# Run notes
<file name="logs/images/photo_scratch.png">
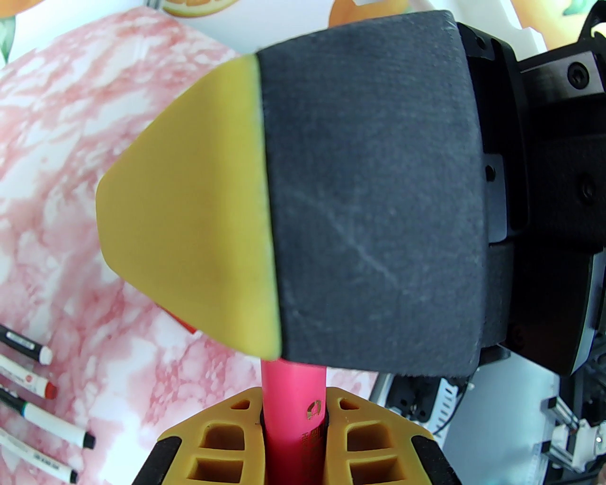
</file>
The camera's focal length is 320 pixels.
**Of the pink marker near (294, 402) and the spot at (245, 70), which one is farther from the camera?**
pink marker near (294, 402)

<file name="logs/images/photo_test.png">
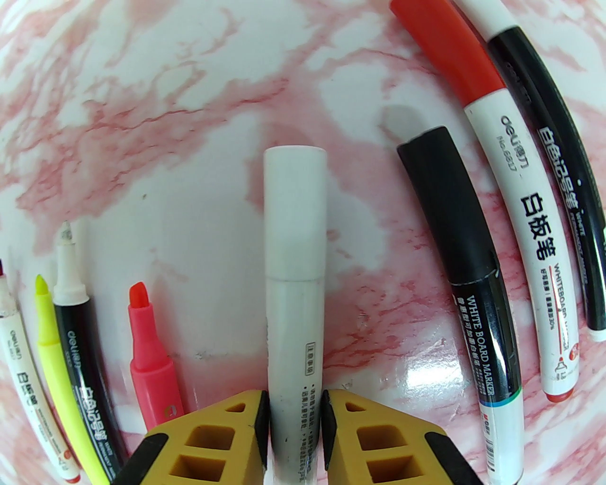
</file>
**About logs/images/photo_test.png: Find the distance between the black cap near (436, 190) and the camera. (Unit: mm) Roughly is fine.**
69

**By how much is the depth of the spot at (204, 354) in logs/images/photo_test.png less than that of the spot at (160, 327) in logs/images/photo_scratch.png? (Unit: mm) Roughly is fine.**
153

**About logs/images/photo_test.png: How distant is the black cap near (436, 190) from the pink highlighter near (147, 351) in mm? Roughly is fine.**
91

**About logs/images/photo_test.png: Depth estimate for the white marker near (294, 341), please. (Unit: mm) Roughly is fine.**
75

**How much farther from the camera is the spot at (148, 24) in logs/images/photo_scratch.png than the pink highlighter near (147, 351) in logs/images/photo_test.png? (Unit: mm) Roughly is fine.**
347

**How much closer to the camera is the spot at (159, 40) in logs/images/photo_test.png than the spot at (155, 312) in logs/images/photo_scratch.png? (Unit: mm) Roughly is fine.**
168

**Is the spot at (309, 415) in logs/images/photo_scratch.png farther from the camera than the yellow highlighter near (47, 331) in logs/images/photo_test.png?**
No.

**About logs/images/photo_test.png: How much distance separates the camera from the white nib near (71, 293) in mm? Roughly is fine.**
85

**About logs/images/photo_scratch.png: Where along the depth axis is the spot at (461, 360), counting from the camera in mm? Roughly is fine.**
41

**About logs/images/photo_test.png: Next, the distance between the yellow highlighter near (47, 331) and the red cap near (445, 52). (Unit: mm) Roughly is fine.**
160

